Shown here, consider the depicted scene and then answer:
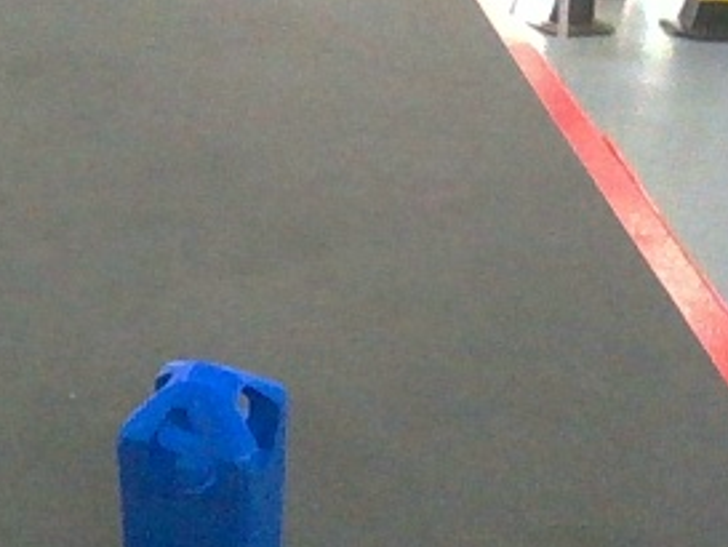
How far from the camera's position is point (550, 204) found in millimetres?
740

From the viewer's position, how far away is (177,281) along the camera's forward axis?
0.60m

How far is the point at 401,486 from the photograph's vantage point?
44.4 centimetres

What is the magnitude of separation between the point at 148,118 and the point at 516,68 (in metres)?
0.35

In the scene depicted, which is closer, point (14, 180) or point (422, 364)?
point (422, 364)

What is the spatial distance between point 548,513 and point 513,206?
1.063 feet

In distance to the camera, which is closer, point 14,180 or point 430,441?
point 430,441

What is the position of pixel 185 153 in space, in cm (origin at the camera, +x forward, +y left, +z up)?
(77.7, 13.1, 8.7)

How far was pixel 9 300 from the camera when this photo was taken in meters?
0.56

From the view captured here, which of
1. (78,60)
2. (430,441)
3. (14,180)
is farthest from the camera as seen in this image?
(78,60)

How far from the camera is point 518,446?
1.575ft

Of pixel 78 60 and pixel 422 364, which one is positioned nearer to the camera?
pixel 422 364

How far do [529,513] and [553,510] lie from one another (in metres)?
0.01

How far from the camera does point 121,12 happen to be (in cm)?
109.9

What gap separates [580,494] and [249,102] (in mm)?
520

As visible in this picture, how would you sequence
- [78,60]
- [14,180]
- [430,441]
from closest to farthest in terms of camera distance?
[430,441] → [14,180] → [78,60]

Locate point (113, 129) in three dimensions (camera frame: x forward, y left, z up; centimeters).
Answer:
(80.7, 19.1, 11.0)

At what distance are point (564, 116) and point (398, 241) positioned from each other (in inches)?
11.22

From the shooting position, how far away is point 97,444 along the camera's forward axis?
45.1 cm

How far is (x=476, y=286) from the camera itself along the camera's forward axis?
620 millimetres

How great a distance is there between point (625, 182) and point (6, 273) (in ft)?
1.41

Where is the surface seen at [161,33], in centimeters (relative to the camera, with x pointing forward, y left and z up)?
(103.8, 19.8, 23.3)

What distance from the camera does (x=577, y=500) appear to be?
449 mm
